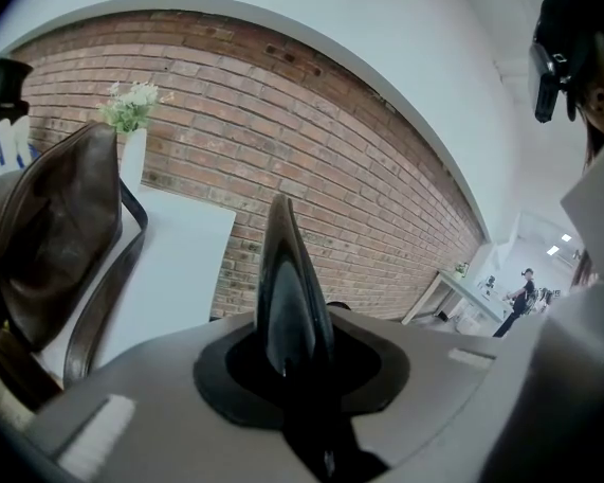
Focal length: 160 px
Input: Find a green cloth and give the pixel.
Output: I can't tell, because I don't see any green cloth.
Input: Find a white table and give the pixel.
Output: (171, 269)
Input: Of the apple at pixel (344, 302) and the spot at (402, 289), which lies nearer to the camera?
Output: I can't spot any apple.
